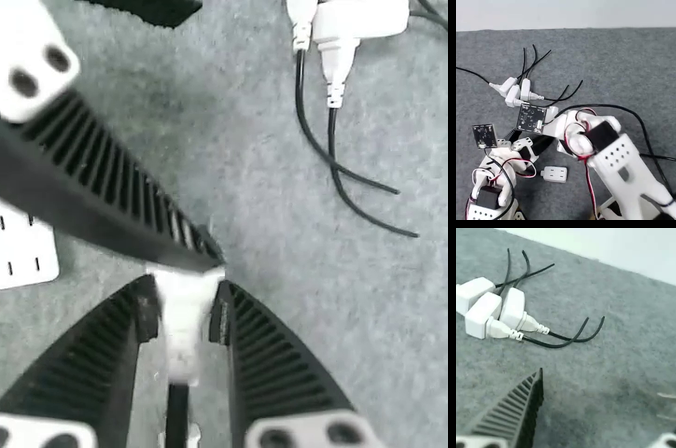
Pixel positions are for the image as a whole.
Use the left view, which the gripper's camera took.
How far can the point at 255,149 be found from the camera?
0.271 metres

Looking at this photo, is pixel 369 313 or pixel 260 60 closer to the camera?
pixel 260 60

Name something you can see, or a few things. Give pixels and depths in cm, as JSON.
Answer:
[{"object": "outlet", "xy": [17, 249], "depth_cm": 20.3}]

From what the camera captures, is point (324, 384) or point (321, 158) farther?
point (321, 158)

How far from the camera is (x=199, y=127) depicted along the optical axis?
0.255 meters

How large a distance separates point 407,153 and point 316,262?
106 mm

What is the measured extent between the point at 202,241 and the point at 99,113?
14.4 centimetres

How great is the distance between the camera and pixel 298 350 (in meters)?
0.100

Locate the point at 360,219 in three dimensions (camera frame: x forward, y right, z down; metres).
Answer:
(0.308, 0.097, -0.003)

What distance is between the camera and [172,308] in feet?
0.417

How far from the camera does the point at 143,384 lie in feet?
0.836

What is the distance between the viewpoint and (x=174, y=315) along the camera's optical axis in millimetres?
128

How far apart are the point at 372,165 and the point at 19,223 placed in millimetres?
234

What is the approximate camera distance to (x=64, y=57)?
8.9 cm

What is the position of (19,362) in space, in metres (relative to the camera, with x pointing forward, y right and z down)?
(0.228, -0.112, 0.076)

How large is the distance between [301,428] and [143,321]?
56 millimetres

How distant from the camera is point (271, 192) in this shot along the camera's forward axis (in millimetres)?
278

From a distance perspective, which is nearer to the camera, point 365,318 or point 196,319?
point 196,319
